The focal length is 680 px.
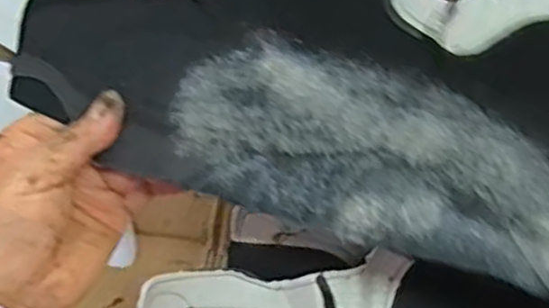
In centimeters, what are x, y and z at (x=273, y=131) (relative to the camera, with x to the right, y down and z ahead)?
(0.1, -1.1, 34.4)

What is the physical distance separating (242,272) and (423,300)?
115 mm

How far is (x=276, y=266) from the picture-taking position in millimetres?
441

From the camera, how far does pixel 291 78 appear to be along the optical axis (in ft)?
1.142

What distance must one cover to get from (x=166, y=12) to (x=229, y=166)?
0.285ft

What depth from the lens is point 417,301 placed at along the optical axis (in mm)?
410

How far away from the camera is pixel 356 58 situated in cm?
34.9

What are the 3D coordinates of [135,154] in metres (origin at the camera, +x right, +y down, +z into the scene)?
(-0.068, 0.000, 0.366)

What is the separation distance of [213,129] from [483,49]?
15.1 cm

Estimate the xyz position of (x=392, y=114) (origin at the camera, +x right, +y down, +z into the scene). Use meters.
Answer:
(0.060, -0.020, 0.338)

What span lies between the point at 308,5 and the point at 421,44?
0.205ft

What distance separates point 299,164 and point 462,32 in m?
0.117

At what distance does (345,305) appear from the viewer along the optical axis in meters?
0.407

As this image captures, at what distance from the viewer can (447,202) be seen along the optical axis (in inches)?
12.30

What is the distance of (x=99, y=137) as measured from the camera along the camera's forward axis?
1.173ft

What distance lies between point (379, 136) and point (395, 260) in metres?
0.115

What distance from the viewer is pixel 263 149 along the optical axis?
13.61 inches

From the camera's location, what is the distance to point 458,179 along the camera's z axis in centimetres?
31.6
